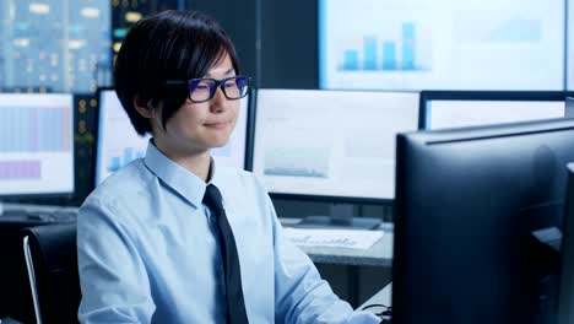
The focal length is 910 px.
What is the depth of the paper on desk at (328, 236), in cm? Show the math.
Opposite edges: (284, 232), (383, 236)
True size ~ 31.2 cm
Size in the image = sqrt((383 - 284)**2 + (236 - 232)**2) = 99 px
Distance = focal length * true size / size in the image = 910 * 31.2 / 99 = 286.8 cm
